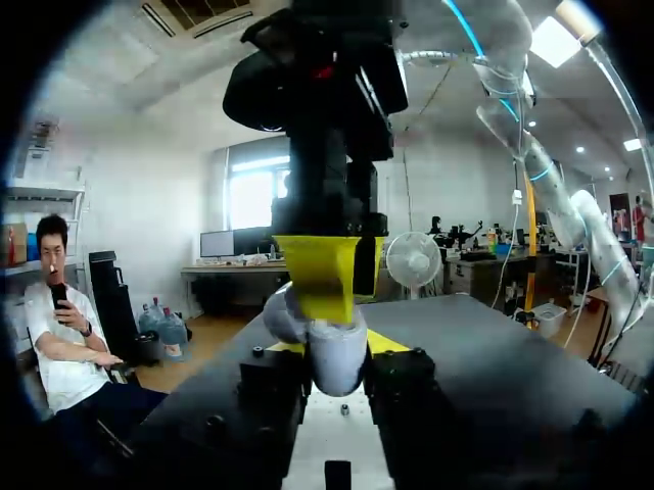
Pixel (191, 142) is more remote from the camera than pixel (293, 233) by 2.29 m.
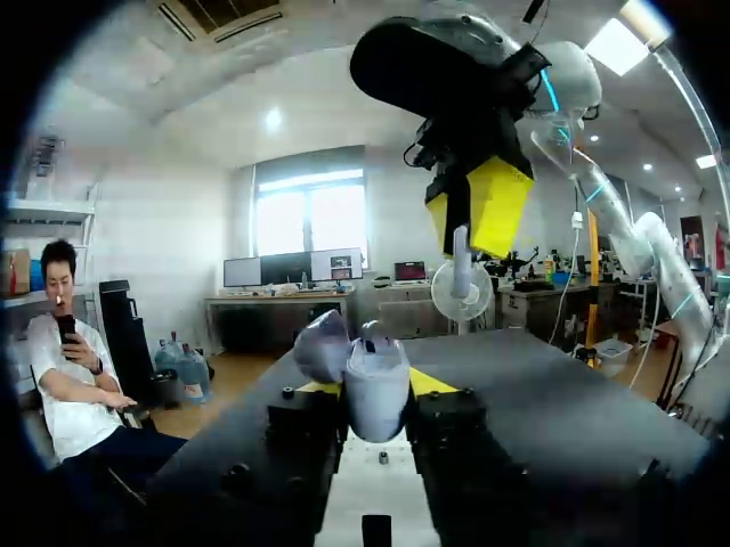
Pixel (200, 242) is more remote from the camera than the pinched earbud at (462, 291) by 2.19 m.
